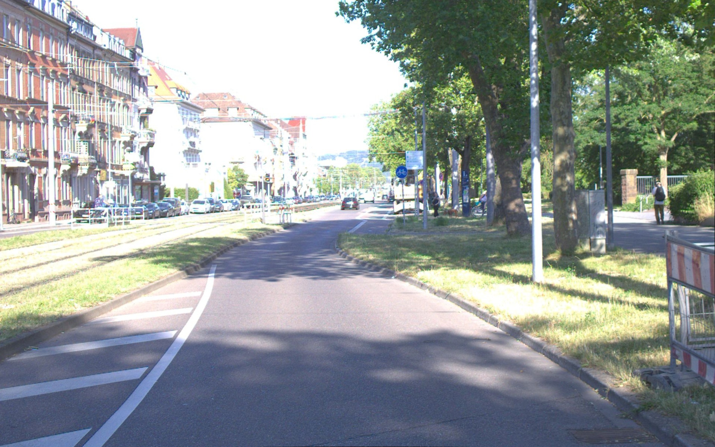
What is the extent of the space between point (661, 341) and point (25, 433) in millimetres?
5914

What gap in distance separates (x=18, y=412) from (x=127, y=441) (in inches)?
58.4

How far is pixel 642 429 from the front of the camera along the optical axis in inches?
338

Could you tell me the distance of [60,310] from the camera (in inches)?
687

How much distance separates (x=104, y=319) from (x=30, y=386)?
6237mm

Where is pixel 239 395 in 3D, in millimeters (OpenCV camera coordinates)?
(-954, 1447, 10519)

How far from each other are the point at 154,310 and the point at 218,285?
6425mm

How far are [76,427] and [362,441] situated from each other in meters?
2.07

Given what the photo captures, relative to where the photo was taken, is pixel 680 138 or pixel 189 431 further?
pixel 680 138

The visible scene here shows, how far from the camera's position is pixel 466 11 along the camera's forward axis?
3470 cm

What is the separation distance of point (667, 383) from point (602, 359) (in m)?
1.95

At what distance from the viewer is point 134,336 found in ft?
51.1

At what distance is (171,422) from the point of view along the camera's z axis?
359 inches

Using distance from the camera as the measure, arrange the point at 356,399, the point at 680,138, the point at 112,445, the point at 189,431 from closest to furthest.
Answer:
the point at 112,445 → the point at 189,431 → the point at 356,399 → the point at 680,138

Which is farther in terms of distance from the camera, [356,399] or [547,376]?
[547,376]

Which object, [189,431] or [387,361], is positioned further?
[387,361]

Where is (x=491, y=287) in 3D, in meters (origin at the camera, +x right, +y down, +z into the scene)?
(2.29, 1.14, 21.46)

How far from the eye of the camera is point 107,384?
11.2 metres

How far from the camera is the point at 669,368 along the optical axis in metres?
10.3

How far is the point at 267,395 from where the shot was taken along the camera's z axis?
34.7 ft

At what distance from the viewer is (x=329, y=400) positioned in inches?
403

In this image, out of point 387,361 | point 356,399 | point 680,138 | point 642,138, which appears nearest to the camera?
point 356,399

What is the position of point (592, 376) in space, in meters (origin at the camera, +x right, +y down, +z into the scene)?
(2.00, 1.32, 10.75)
